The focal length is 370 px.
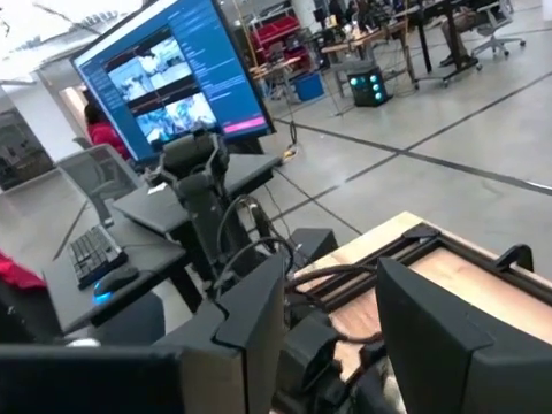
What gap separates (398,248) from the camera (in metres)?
0.786

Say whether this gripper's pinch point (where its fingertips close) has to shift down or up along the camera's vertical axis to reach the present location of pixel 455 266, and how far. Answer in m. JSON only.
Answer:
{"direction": "down", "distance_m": 0.095}

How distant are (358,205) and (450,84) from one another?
2.753m

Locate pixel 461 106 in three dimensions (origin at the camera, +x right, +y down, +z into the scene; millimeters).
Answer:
(1951, -1056, 3810)

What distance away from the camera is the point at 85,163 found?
8.514 ft

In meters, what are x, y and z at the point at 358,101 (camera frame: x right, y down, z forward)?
(1.127, -1.436, 5.046)

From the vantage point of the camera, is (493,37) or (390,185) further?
(493,37)

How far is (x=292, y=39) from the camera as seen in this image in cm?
557.4

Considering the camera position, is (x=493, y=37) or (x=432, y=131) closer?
(x=432, y=131)

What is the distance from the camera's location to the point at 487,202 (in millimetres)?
2305

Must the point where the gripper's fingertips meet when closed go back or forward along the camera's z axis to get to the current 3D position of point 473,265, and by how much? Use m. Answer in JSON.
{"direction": "forward", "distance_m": 0.574}

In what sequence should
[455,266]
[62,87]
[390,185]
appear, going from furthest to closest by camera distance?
[62,87]
[390,185]
[455,266]

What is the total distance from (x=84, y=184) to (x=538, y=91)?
4.040m

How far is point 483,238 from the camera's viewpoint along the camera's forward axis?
6.695ft

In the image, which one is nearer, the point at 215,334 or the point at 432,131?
the point at 215,334

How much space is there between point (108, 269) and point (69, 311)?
0.151m

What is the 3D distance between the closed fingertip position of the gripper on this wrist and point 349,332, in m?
0.602

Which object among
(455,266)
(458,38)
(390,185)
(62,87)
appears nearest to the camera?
(455,266)

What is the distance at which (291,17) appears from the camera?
548.5 cm

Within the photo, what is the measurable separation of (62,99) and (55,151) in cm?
68.9

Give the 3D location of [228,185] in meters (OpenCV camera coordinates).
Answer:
(-0.148, -0.067, 1.185)

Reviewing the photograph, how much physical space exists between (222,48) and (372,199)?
213.4 centimetres

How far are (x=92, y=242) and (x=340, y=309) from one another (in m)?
0.965

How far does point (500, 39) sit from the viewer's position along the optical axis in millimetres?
4745

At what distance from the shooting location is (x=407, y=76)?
5.161m

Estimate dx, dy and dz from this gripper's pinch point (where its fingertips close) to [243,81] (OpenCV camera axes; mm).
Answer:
(-99, -341, 853)

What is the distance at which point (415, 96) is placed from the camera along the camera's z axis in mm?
4651
